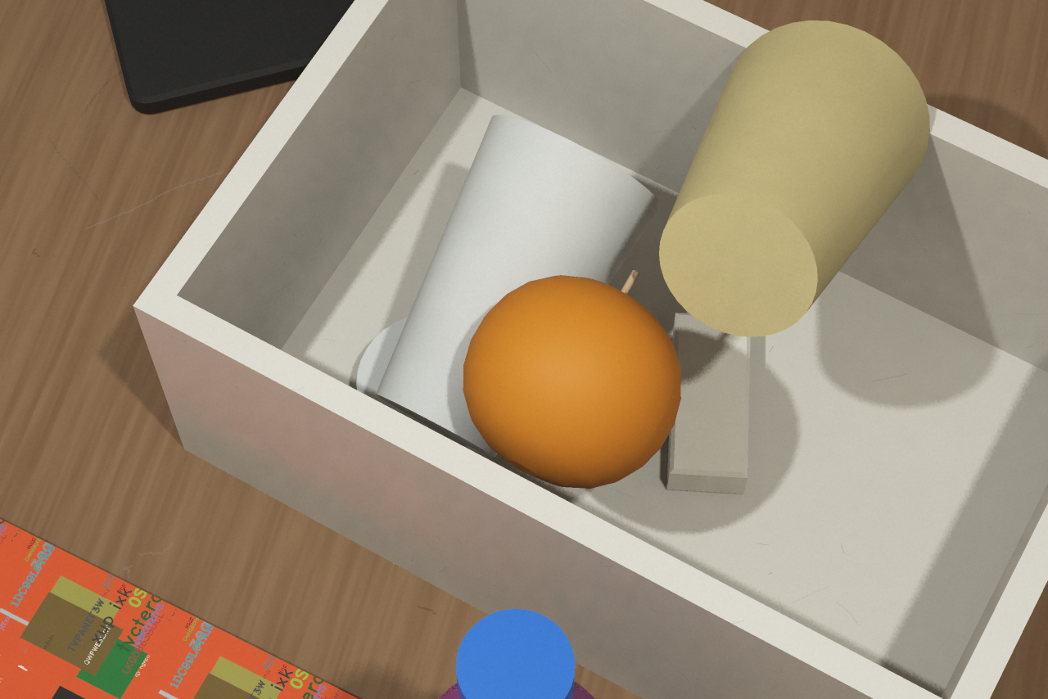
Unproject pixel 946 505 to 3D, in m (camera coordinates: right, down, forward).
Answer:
(0.157, 0.058, 0.810)

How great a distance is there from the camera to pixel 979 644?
0.664 m

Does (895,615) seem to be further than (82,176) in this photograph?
No

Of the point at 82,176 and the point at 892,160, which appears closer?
the point at 892,160

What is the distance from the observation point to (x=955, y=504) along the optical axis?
810 mm

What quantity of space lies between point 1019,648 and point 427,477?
0.779ft

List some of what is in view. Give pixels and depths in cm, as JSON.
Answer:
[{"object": "cup", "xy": [792, 174], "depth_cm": 67.3}]

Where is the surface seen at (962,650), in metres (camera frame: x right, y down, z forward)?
(0.158, 0.109, 0.785)

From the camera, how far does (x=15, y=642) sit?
76.7cm

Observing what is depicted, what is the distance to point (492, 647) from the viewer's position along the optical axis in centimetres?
54.8

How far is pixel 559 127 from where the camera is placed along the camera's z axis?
874mm

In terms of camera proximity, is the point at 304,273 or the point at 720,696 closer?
the point at 720,696

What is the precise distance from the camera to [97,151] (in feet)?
2.887

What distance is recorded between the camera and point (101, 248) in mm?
861

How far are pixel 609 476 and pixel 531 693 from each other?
16.8 centimetres

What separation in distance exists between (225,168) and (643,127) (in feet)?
0.562

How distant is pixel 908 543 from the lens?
803mm

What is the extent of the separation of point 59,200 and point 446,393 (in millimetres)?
217
